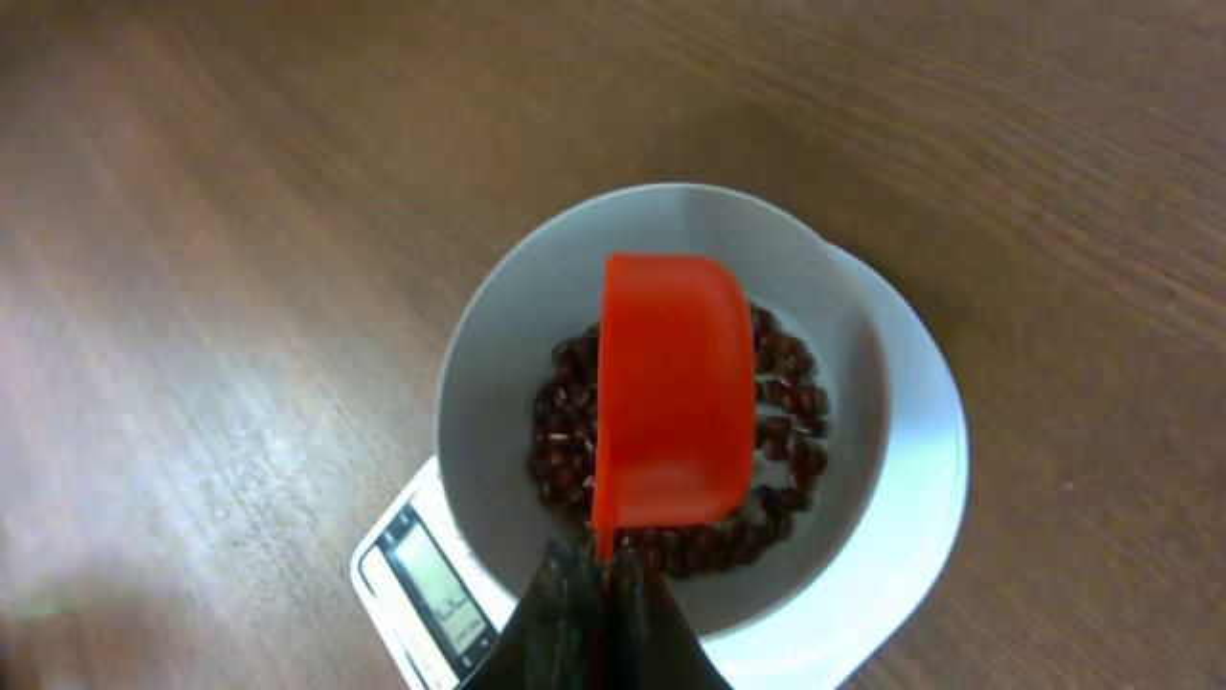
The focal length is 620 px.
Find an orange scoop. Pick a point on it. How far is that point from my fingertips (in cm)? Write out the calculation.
Where the fingertips would meet: at (606, 572), depth ≈ 9.5 cm
Orange scoop: at (675, 449), depth ≈ 9.6 cm
Forward = object depth - fingertip depth = 9.6 - 9.5 = 0.1 cm
Right of the fingertips ≈ 1.1 cm
Down from the fingertips ≈ -1.9 cm
Distance = √(forward² + right² + down²) = √(0.1² + 1.1² + (-1.9)²) = 2.2 cm
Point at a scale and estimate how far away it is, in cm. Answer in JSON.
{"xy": [435, 602], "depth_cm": 23.5}
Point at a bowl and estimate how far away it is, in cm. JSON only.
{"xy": [533, 305], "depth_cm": 19.5}
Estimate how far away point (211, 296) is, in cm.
36.5
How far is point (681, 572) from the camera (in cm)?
17.9
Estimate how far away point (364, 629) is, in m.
0.262
